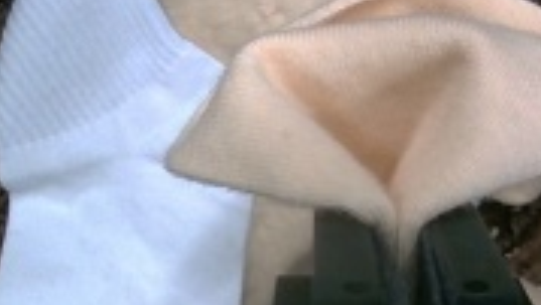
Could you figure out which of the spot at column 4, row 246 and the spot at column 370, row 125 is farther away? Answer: The spot at column 4, row 246
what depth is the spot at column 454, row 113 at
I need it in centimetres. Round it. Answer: 10 cm
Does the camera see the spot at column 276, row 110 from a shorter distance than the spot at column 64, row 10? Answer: Yes
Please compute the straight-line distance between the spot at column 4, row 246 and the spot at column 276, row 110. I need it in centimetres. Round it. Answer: 15 cm
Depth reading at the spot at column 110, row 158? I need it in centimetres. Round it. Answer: 22 cm
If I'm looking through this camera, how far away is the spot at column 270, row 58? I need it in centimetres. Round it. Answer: 10 cm
